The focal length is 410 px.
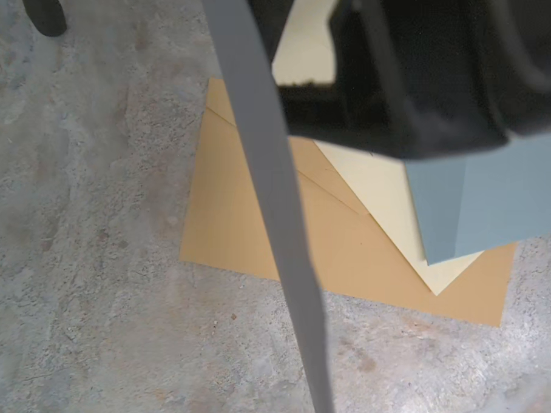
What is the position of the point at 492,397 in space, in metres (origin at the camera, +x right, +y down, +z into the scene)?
(0.147, 0.121, 0.240)

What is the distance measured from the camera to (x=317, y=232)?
0.858 feet

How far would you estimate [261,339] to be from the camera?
0.258 m

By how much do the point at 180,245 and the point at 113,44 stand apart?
117 millimetres

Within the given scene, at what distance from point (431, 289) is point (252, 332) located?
0.119 meters

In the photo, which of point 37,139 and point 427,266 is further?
point 37,139

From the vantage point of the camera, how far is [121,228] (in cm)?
27.3

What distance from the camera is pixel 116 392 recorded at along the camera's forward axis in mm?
263

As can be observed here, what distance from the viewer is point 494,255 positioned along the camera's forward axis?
25.0cm

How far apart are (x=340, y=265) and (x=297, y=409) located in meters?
0.092

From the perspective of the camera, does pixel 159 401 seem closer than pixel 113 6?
Yes

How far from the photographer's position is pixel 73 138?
281mm

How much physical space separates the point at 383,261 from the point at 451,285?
49 millimetres

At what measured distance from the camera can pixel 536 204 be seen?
0.822ft

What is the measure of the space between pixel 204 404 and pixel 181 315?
0.181 feet

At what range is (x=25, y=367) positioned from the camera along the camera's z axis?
0.884 ft

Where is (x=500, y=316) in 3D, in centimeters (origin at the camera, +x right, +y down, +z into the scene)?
(15.2, 6.8, 24.5)

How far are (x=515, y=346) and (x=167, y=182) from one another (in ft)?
0.816

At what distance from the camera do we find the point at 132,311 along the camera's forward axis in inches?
10.52

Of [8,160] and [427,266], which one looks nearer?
[427,266]

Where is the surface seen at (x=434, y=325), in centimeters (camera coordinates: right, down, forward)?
(10.5, 7.4, 24.9)
